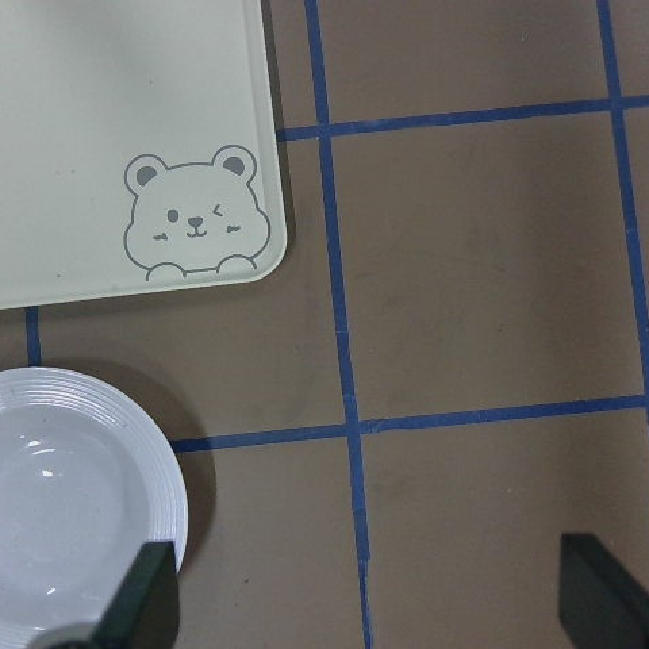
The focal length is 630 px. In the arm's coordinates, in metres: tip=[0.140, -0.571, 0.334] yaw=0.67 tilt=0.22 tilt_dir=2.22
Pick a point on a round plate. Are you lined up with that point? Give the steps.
Round plate: pixel (25, 499)
Going straight down, the gripper lands at: (334, 442)
Error right in the image ≈ -0.241 m
Error up in the image ≈ -0.039 m
Image right, in the arm's axes = (cos(yaw), sin(yaw)) = (cos(0.67), sin(0.67)) = (0.784, 0.621)
Image up, in the arm's axes = (-sin(yaw), cos(yaw)) = (-0.621, 0.784)
Move = error right × image right + error up × image up = -0.241 × (0.784, 0.621) + (-0.039) × (-0.621, 0.784) = (-0.165, -0.180) m
New position = tip + move = (0.140, -0.571) + (-0.165, -0.180) = (-0.025, -0.751) m
Distance to move = √((-0.165)² + (-0.180)²) = 0.244 m
Lined up (within 0.02 m)? 0.244 ≥ 0.02, so no
